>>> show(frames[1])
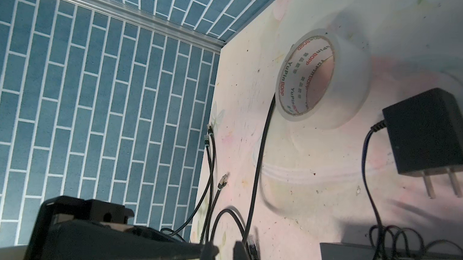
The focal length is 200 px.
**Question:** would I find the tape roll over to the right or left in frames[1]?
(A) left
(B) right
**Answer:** (B) right

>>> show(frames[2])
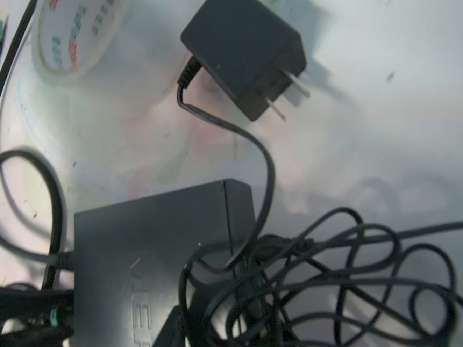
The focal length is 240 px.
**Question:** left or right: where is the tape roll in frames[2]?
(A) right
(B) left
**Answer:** (B) left

